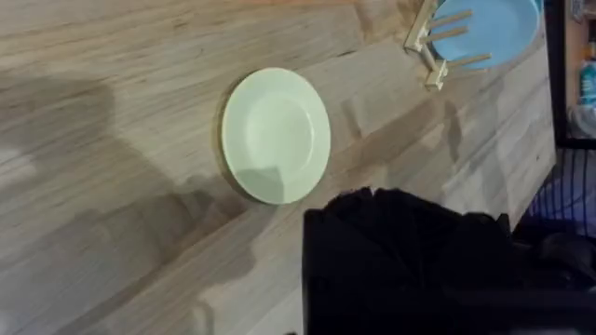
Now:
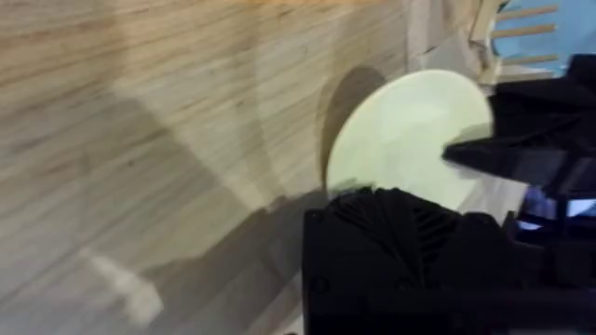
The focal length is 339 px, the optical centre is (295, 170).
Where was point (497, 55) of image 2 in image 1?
[441, 59]
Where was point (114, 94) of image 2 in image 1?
[49, 68]
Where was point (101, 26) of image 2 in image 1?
[41, 31]
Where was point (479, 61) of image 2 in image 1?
[422, 65]
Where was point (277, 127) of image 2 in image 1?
[177, 99]
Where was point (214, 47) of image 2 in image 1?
[121, 45]
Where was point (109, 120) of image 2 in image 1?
[46, 83]
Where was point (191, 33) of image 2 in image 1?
[103, 36]
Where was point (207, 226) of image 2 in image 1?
[118, 158]
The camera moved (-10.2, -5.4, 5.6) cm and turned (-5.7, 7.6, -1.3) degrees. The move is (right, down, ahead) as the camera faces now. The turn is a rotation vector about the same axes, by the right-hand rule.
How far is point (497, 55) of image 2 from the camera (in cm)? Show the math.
In image 1: (441, 59)
Lens distortion: small
Without the rotation = (441, 59) rotated by (5.7, -7.6, 1.3) degrees = (397, 29)
Shift in x = 397 - 497 = -100 px
Pixels from centre = 397 - 295 = 102 px
Depth = (focal length * move right - pixels from centre * move ahead) / shift = (339 * (-10.2) - 102 * 5.6) / (-100) = (-3457.8 - 571.2) / (-100) = -4029 / (-100) = 40.3 cm
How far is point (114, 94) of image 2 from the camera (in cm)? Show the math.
In image 1: (49, 68)
Lens distortion: small
Without the rotation = (49, 68) rotated by (5.7, -7.6, 1.3) degrees = (-36, 8)
Shift in x = -36 - 114 = -150 px
Pixels from centre = -36 - 295 = -331 px
Depth = (focal length * move right - pixels from centre * move ahead) / shift = (339 * (-10.2) - (-331) * 5.6) / (-150) = (-3457.8 - (-1853.6)) / (-150) = -1604.2 / (-150) = 10.7 cm
